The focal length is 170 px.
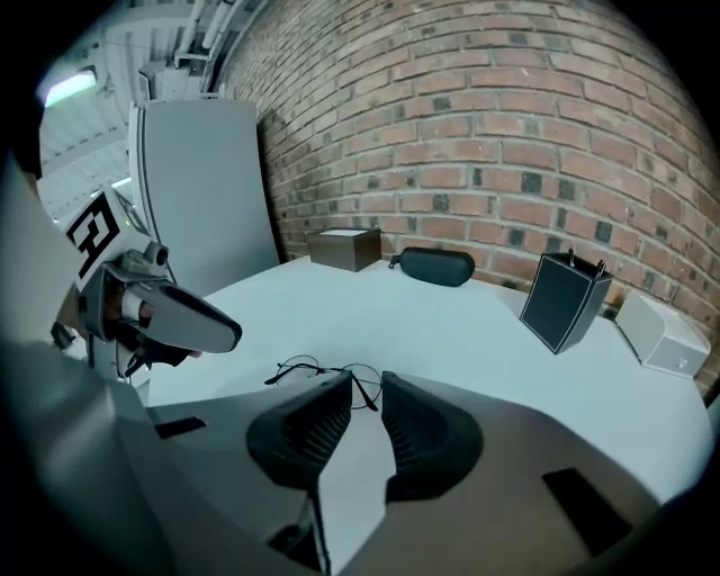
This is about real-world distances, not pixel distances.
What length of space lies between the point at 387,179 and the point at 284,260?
2.550 ft

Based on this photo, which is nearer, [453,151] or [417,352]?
[417,352]

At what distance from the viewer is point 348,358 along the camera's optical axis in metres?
0.21

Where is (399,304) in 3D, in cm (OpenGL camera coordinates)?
(6.8, -2.6, -30.7)

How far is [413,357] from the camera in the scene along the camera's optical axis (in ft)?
0.67

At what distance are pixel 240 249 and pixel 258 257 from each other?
9.6 cm

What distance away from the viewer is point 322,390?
0.262 feet

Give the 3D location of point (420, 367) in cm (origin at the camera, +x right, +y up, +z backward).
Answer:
(6.9, -9.3, -18.9)

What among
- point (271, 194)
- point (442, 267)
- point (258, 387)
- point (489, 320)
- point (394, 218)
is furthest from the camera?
point (271, 194)

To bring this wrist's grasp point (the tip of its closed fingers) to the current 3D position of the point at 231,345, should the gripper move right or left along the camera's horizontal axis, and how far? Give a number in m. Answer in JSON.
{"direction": "left", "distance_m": 0.112}

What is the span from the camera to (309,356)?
21.9 centimetres

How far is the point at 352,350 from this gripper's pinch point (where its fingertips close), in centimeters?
12.1

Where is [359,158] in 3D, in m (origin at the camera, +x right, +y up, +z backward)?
(-0.010, 0.380, -0.417)

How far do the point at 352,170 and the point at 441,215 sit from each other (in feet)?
0.97

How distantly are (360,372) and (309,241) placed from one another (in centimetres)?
43.8

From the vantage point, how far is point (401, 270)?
17.10 inches

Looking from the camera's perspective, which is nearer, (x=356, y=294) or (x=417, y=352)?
(x=417, y=352)

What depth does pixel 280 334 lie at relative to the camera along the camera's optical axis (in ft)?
0.85

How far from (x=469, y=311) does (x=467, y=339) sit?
0.236 ft

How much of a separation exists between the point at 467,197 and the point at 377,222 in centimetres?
25.1

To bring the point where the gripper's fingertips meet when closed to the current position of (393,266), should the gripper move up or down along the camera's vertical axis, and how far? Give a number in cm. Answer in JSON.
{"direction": "up", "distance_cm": 11.7}

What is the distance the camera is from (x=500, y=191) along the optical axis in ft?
0.86

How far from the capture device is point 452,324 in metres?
0.24

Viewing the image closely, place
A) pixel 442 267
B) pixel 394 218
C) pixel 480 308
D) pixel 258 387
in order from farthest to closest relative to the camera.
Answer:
pixel 394 218 → pixel 442 267 → pixel 480 308 → pixel 258 387

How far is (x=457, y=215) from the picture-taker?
0.34 metres

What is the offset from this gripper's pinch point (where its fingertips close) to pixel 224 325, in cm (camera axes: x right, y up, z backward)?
(-11.4, 2.2, -1.7)

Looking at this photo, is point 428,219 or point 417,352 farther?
point 428,219
